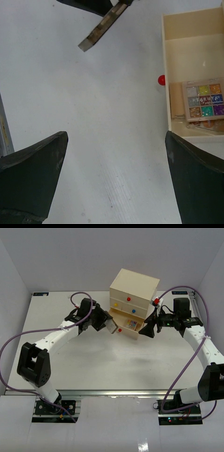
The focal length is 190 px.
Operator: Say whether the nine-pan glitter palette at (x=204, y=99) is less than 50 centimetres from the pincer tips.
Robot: Yep
